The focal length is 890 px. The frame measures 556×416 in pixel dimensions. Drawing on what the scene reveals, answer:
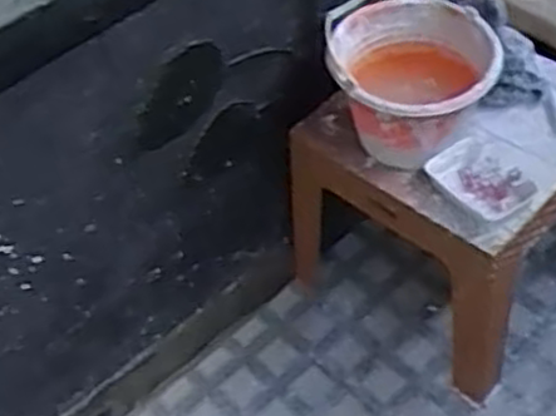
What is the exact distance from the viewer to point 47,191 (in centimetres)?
126.5

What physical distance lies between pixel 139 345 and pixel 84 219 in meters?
0.351

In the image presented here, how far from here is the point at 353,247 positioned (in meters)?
1.932

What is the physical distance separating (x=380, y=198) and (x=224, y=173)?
0.931 feet

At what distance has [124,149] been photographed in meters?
1.338

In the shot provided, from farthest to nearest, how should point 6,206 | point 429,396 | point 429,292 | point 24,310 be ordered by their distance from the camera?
point 429,292
point 429,396
point 24,310
point 6,206

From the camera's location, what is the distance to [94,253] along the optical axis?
141.0 cm

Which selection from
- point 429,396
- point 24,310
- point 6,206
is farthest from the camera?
point 429,396

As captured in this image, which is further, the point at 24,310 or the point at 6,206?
the point at 24,310

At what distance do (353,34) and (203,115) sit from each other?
0.915 feet

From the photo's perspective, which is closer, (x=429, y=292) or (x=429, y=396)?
(x=429, y=396)

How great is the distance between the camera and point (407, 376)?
1717 mm

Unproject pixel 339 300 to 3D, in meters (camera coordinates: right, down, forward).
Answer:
(0.134, 0.200, 1.944)

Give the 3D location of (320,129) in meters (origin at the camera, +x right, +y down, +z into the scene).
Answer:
(0.076, -0.140, 1.590)

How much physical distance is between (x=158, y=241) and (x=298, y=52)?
401 mm

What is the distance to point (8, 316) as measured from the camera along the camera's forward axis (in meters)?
1.338

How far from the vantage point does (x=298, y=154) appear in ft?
5.403

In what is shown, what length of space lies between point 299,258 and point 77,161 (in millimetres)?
693

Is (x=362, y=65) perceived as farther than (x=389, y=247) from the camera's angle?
No

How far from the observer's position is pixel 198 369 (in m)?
1.775

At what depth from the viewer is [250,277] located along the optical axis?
1796mm

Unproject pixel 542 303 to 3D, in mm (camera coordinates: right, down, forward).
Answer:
(549, 199, 1847)

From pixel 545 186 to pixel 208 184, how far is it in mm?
565
